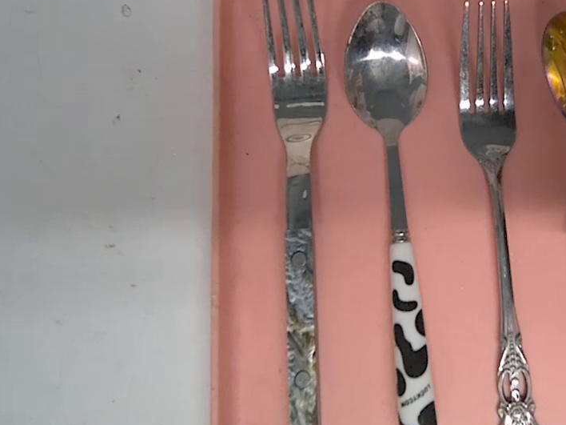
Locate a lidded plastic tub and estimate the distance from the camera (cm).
This image doesn't seem to have a lidded plastic tub in it.

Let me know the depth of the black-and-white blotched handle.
~22.5 centimetres

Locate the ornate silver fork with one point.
(489, 118)

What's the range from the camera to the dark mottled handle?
~23.9 centimetres

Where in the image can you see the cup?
I can't find the cup in this picture.

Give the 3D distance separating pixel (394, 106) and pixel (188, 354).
~13.3 centimetres

